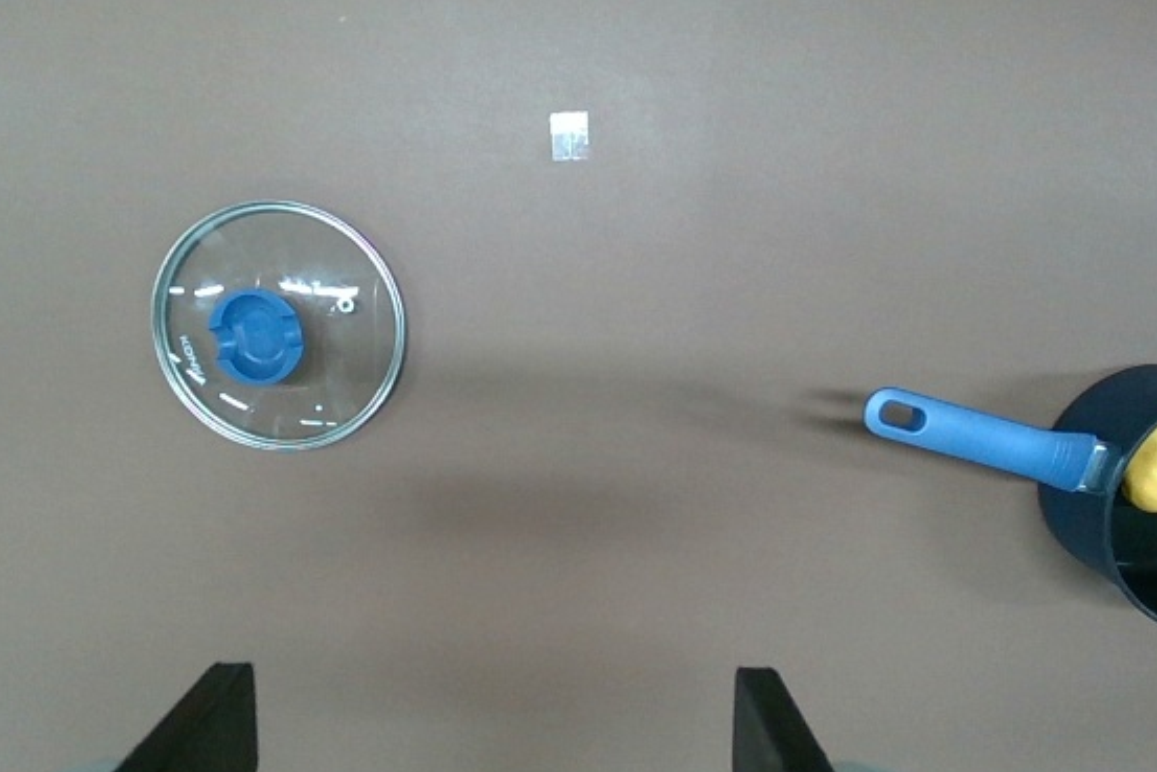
* **width of the blue knob:** 54 millimeters
* **the blue knob depth estimate:** 511 millimeters
